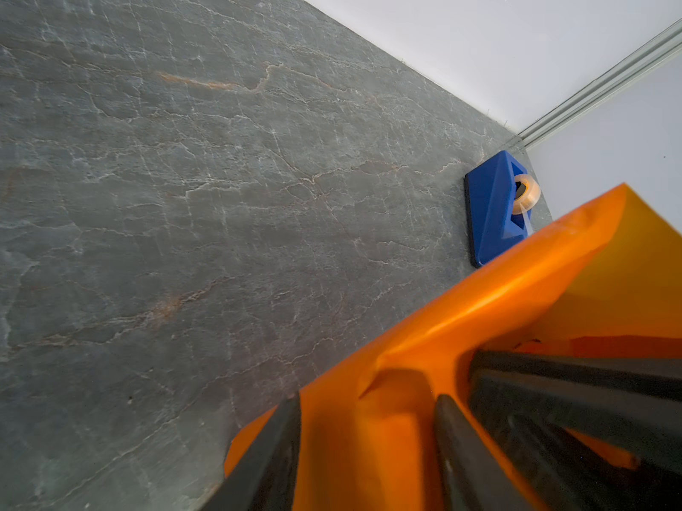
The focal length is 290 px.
depth from camera for the blue tape dispenser seen at (494, 212)
A: 773 mm B: 168 mm C: 360 mm D: 78 mm
C
What's the z-distance of pixel (101, 72) from the camera?
A: 294 mm B: 206 mm
B
Distance from camera: which is greater, pixel (548, 239) or pixel (121, 180)?
A: pixel (121, 180) B: pixel (548, 239)
A
Do you think pixel (38, 452) or pixel (224, 402) is closer to the camera?
A: pixel (224, 402) B: pixel (38, 452)
B
